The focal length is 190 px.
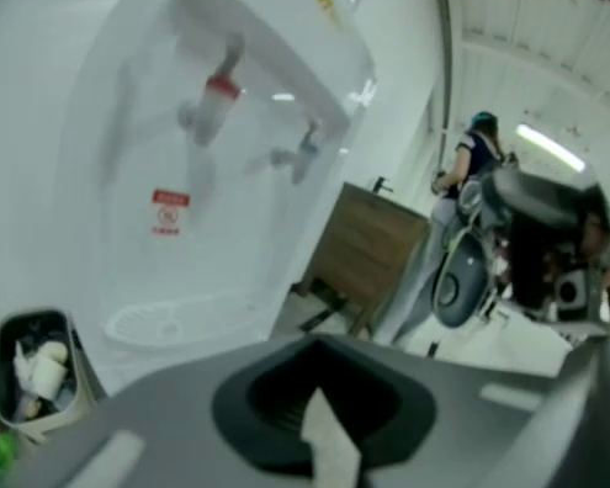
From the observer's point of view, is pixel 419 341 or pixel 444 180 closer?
pixel 444 180

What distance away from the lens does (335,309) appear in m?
1.183

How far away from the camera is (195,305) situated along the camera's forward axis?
0.220 m

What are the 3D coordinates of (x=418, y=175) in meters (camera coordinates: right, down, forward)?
(1.805, -1.101, 2.573)

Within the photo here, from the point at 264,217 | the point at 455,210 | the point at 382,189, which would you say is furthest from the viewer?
the point at 382,189

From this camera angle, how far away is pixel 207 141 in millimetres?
151

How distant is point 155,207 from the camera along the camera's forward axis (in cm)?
14.6

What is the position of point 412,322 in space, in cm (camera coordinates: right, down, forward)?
(62.2, 46.2, 94.3)

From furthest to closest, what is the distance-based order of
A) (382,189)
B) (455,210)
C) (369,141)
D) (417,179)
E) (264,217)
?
(417,179), (382,189), (369,141), (455,210), (264,217)

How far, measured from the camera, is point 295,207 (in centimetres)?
27.4

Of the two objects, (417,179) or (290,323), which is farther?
(417,179)

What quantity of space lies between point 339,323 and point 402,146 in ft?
4.907

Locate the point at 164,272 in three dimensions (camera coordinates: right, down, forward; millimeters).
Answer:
(-153, 32, 177)

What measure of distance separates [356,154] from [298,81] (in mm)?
871

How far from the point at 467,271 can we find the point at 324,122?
38.30 inches

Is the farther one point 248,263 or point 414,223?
point 414,223

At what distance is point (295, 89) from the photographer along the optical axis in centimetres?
17.2

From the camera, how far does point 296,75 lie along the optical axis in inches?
6.15

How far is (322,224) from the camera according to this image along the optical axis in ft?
3.325

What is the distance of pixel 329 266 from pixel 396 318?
47.4 centimetres

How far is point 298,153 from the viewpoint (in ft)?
0.764

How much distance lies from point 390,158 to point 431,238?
0.786 m

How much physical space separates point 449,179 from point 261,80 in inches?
39.53
